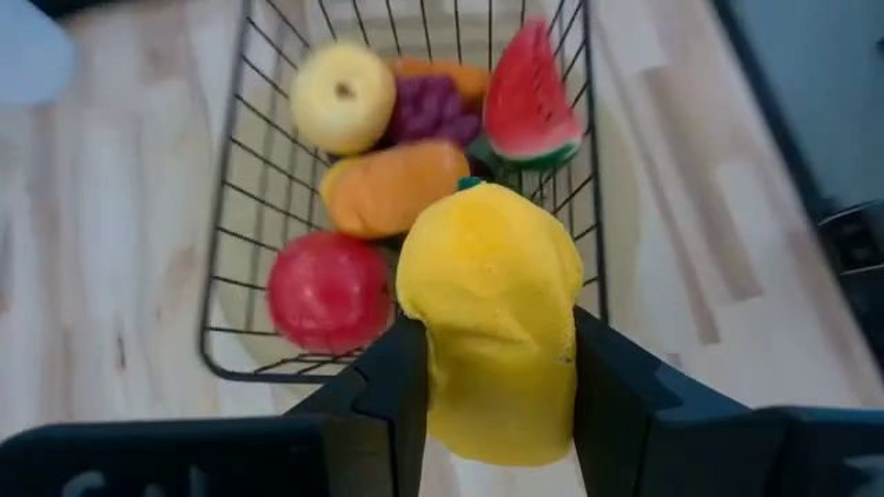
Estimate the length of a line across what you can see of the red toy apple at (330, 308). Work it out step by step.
Actual span ≈ 7.7 cm
Edge pixels: (330, 232), (330, 352)
Apparent span = 352 - 232 = 120 px
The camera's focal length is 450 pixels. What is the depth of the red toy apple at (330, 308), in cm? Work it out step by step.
Distance from the camera = focal length × actual span / apparent span = 450 × 7.7 / 120 = 28.9 cm
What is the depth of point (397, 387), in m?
0.069
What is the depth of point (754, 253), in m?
0.352
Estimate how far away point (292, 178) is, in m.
0.392
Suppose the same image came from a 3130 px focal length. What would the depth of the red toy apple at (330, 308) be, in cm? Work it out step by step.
Distance from the camera = focal length × actual span / apparent span = 3130 × 7.7 / 120 = 200.8 cm
